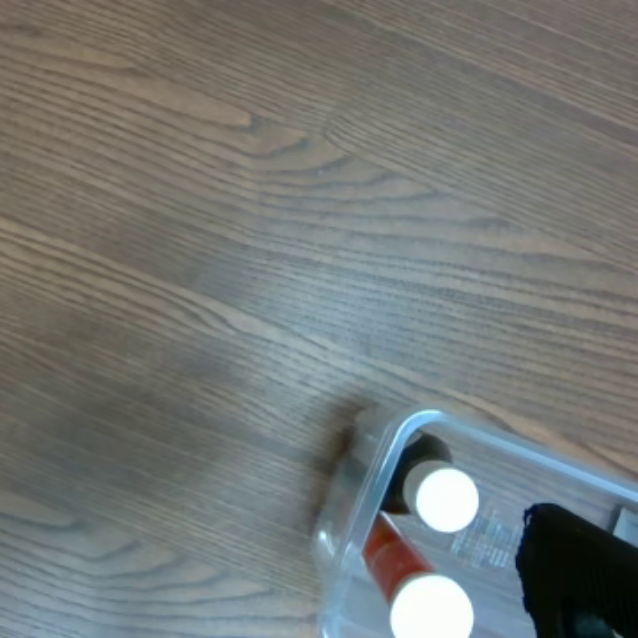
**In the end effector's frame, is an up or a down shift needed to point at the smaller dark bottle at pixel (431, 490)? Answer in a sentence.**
To aim directly at the smaller dark bottle at pixel (431, 490), the end effector must shift, in its own frame, down.

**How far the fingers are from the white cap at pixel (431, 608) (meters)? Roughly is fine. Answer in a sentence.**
The distance separating the white cap at pixel (431, 608) from the fingertips is 0.18 meters.

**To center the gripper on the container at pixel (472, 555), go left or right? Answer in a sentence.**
The lateral correction needed for the container at pixel (472, 555) is to the right.

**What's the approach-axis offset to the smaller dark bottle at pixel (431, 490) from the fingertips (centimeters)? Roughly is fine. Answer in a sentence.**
For the fingertips to be even with the smaller dark bottle at pixel (431, 490), the arm must advance 13 centimeters.

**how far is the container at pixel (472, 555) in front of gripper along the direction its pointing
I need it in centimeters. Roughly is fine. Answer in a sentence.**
The along-axis distance from the fingertips to the container at pixel (472, 555) works out to 20 centimeters.

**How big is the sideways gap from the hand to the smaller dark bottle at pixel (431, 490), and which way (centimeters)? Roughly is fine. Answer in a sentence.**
Seen from the wrist camera, the smaller dark bottle at pixel (431, 490) is offset from the fingertips by 9 centimeters right.

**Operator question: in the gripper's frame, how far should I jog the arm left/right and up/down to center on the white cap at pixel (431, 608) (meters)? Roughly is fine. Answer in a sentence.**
To line the gripper up with the white cap at pixel (431, 608) in its own frame, it should move 0.08 meters right and 0.14 meters down.

